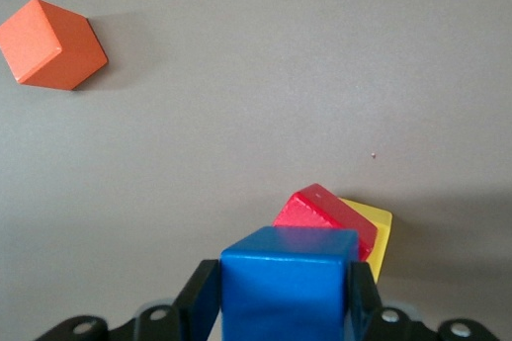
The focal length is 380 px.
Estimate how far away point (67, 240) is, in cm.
34.6
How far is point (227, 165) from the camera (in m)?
0.308
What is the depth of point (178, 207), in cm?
31.9
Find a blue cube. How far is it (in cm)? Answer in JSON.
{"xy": [288, 309], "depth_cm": 13.8}
